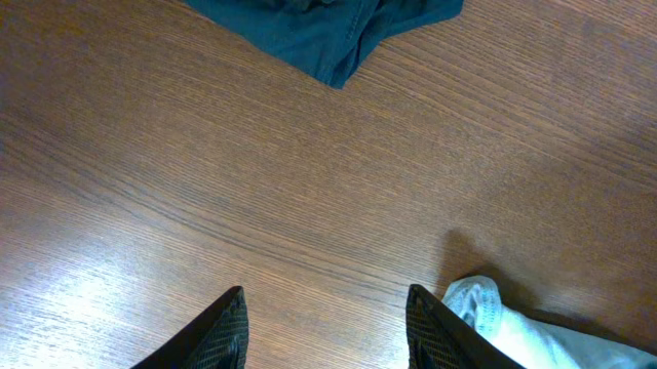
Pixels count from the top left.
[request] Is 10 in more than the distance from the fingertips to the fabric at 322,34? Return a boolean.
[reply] True
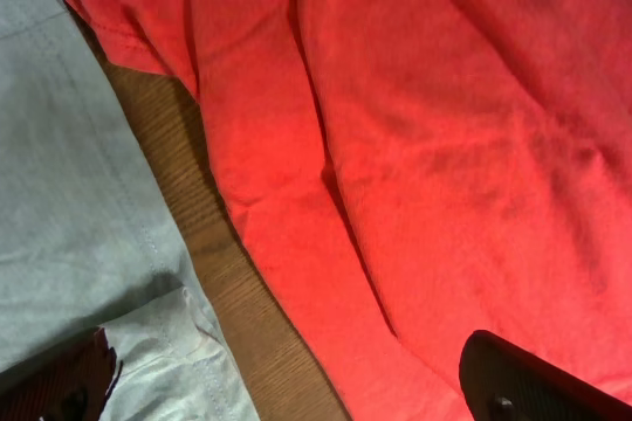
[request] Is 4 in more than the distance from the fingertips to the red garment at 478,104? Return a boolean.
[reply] False
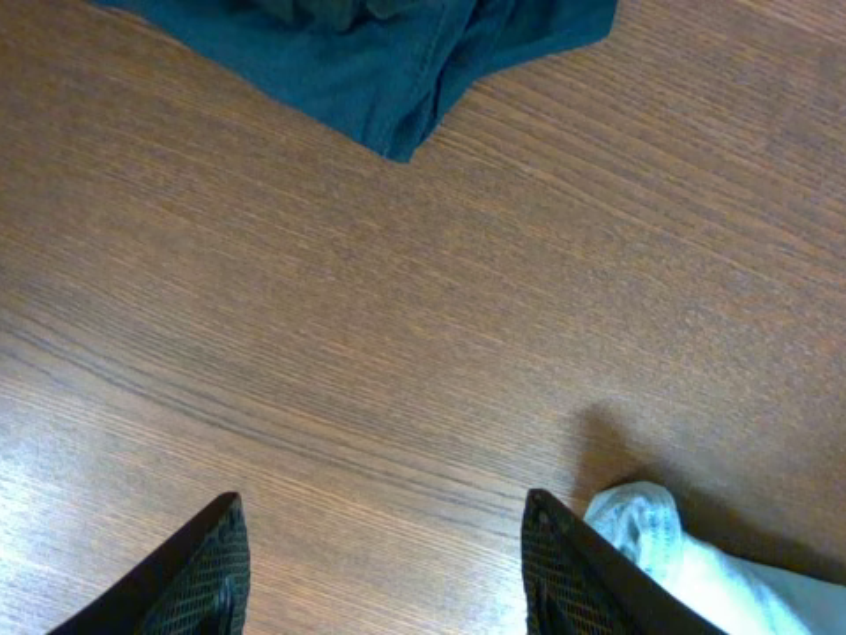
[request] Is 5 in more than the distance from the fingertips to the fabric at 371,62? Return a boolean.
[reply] False
